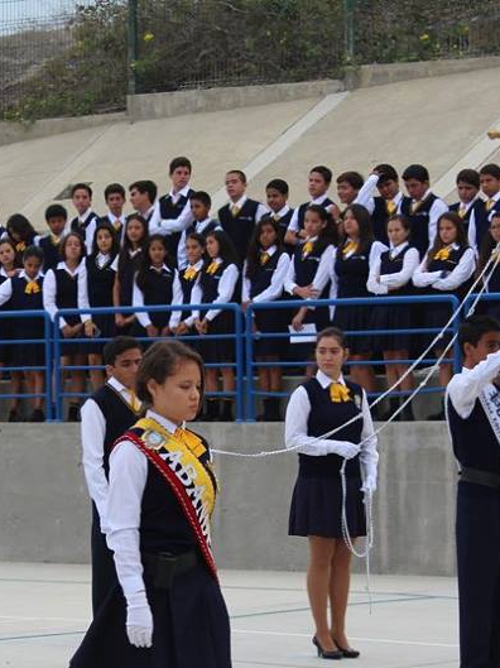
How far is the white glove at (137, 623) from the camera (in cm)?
598.0
